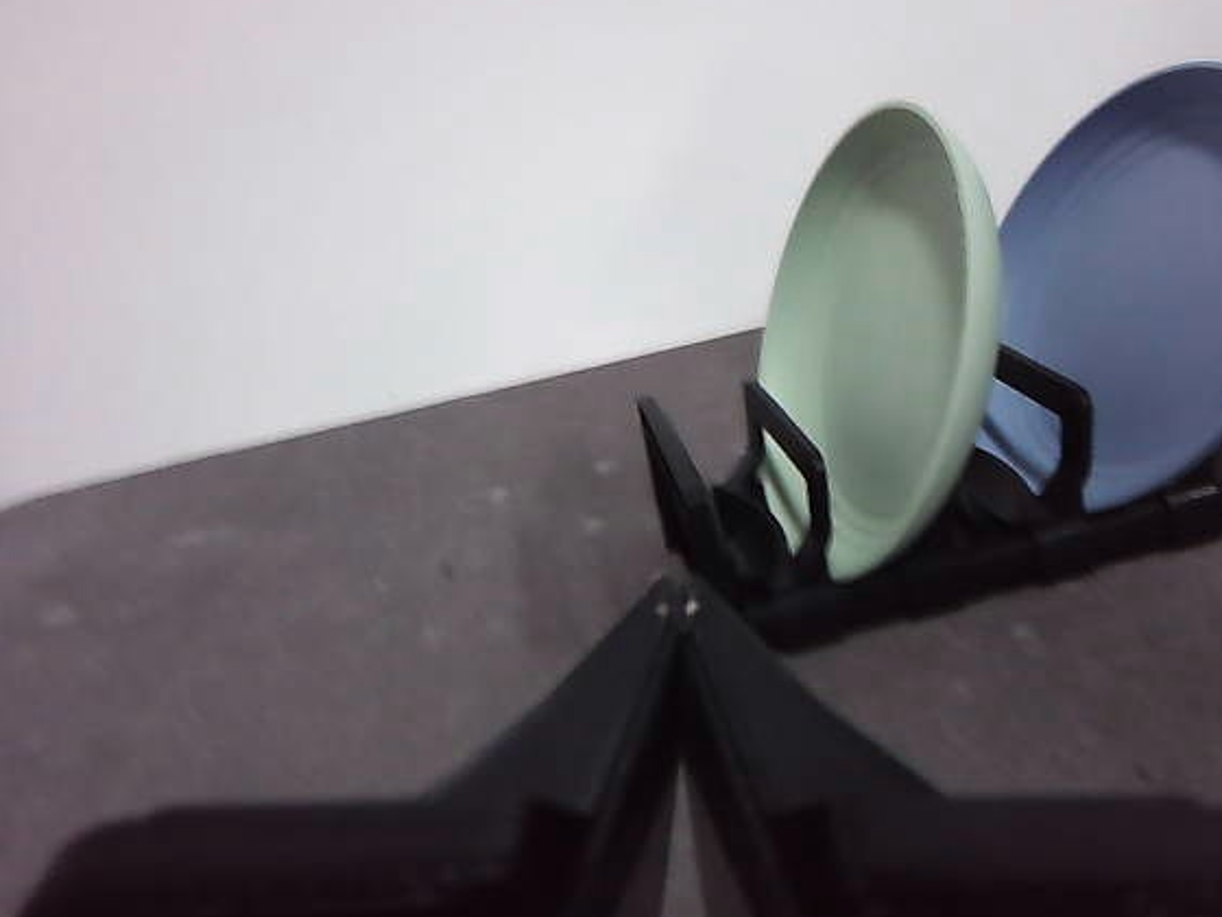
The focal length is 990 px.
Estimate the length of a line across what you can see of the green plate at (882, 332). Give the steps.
Real size: about 18.1 cm
Edge pixels: (834, 577), (926, 114)
Size in the image = sqrt((926 - 834)^2 + (577 - 114)^2) = 472 px
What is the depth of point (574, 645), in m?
0.42
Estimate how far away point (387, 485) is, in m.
0.62
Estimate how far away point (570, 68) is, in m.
0.70
